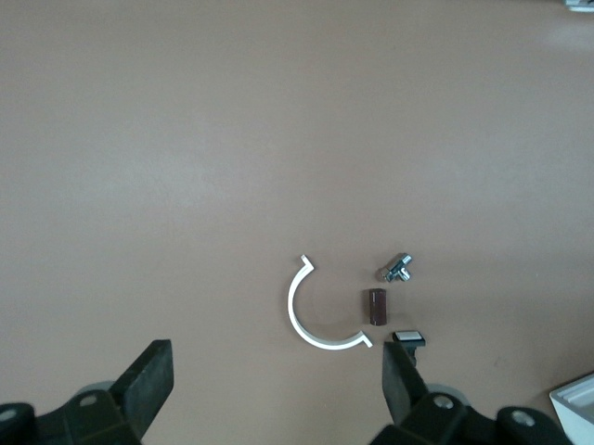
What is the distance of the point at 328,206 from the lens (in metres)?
0.64

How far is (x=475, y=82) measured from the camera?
25.17 inches

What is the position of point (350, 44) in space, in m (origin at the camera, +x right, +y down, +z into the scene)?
(0.089, -0.320, 0.631)

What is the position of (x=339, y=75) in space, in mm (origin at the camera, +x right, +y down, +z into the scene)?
(69, -266, 632)

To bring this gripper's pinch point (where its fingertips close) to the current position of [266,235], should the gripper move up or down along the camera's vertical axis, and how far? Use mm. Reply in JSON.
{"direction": "up", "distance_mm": 47}

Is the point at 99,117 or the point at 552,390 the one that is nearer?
the point at 99,117

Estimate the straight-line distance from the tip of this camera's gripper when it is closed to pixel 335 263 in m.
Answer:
0.49

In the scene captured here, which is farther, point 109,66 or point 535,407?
point 535,407

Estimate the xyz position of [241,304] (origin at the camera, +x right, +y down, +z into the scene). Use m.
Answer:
(-0.104, 0.140, 0.645)

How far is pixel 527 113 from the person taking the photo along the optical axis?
644 mm

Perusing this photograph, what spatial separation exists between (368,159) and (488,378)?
46.3 cm

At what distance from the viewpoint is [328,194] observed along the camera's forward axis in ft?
2.10

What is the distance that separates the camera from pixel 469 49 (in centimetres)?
63.7

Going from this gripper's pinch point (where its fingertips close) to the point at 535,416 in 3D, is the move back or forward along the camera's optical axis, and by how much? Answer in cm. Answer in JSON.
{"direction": "back", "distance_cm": 6.9}

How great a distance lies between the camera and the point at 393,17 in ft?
2.07

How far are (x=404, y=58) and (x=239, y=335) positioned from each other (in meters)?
0.57

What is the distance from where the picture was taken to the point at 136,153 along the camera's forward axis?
0.63 meters

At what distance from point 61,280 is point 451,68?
791mm

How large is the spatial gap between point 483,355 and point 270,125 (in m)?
0.57

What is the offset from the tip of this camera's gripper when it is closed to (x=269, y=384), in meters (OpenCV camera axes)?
(-0.045, 0.225, 0.488)

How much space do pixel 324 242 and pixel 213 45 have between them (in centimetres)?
39.6

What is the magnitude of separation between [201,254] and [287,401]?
0.31 m

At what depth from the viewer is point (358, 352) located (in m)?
0.65

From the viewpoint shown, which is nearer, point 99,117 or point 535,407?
point 99,117

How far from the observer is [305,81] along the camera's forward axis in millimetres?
631
